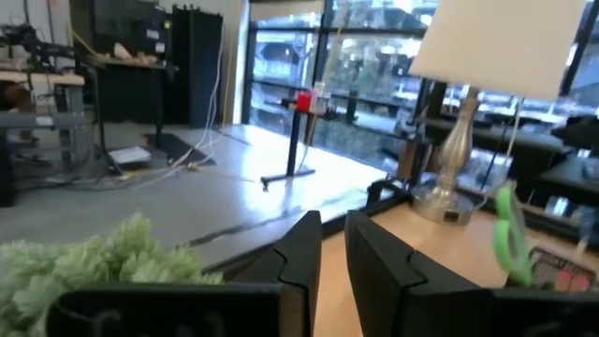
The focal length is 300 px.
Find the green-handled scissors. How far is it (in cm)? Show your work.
Position in the image: (510, 242)
Endpoints: (501, 185), (516, 280)
Size in the image = sqrt((516 - 501)^2 + (280 - 185)^2) = 96 px
True size ≈ 8.4 cm
Depth = focal length * true size / size in the image = 300 * 8.4 / 96 = 26.2 cm
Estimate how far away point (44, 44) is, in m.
2.459
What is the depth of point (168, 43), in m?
2.986
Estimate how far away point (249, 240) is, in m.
2.083
